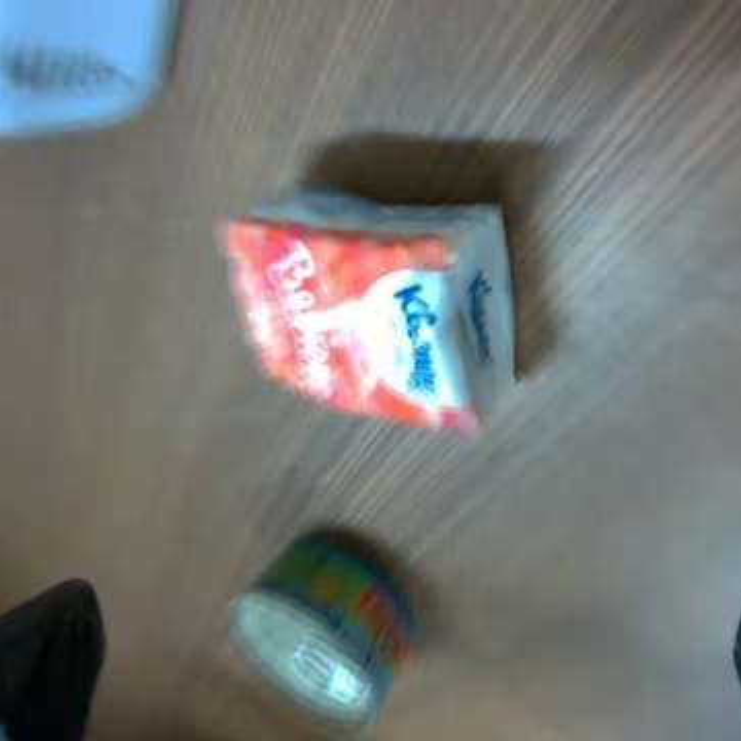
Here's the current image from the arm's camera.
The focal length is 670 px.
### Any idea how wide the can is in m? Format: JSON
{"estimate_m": 0.063}

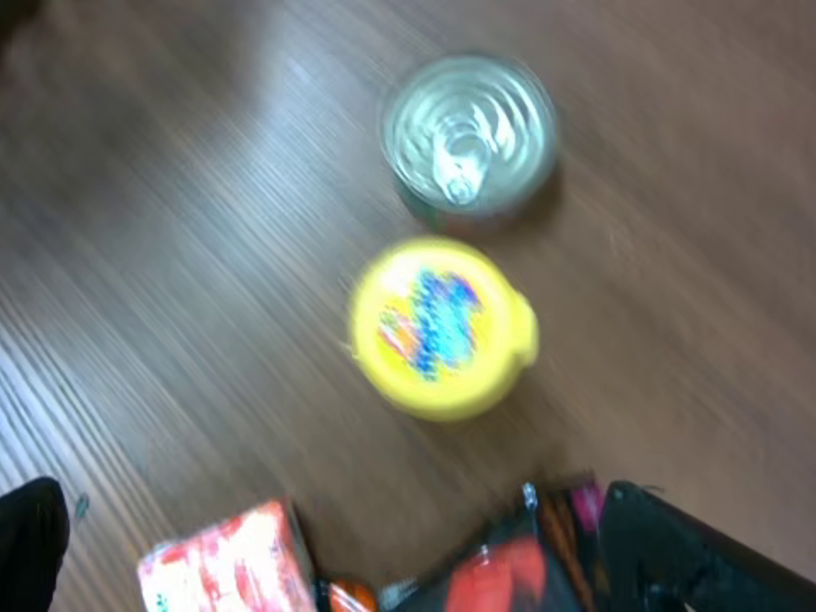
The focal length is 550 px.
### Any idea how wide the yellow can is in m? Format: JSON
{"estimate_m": 0.060}

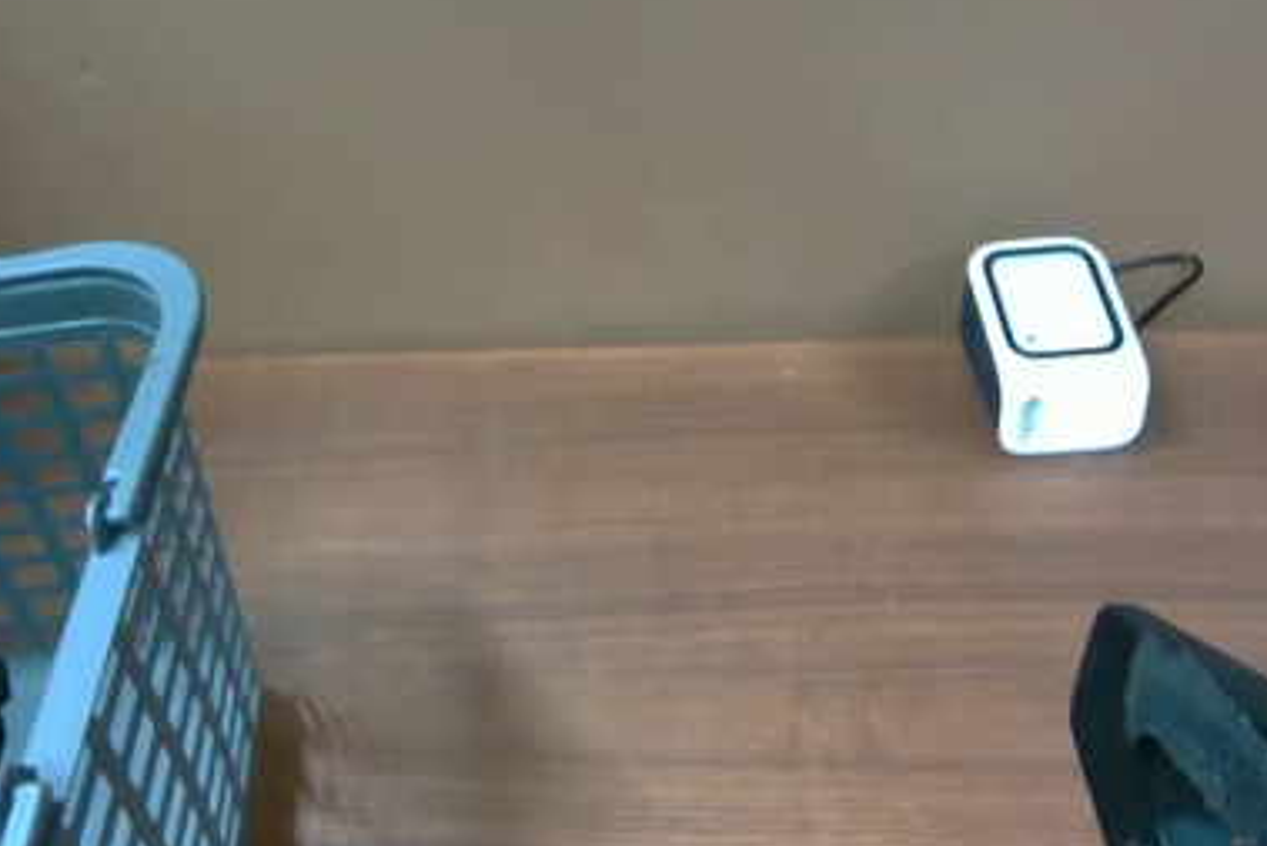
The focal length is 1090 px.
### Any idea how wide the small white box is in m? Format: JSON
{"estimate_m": 0.097}

